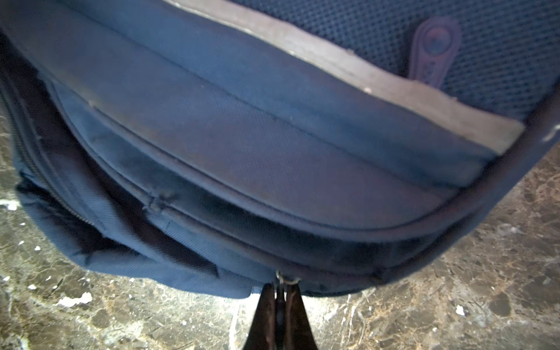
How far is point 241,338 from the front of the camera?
166 millimetres

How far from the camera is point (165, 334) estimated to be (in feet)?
0.56

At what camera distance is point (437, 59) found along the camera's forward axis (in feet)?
0.22

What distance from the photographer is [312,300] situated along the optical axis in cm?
16.2

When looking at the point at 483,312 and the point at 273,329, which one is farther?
the point at 483,312

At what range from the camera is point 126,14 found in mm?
80

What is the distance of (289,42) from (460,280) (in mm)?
203

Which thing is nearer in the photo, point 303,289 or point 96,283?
point 303,289

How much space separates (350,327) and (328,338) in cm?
2.0

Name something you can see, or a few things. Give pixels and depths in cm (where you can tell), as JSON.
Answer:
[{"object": "backpack", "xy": [243, 126]}, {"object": "marble table", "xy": [424, 302], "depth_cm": 15.7}]

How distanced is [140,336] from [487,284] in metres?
0.29

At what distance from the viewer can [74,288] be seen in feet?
0.57

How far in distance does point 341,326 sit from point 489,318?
4.55 inches

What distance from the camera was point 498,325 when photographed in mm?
154

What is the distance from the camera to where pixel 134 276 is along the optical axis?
13.8 cm

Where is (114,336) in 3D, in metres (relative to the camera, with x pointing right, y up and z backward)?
(-0.144, -0.130, -0.173)

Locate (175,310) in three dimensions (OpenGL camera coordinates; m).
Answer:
(-0.088, -0.106, -0.170)

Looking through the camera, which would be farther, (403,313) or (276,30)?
(403,313)
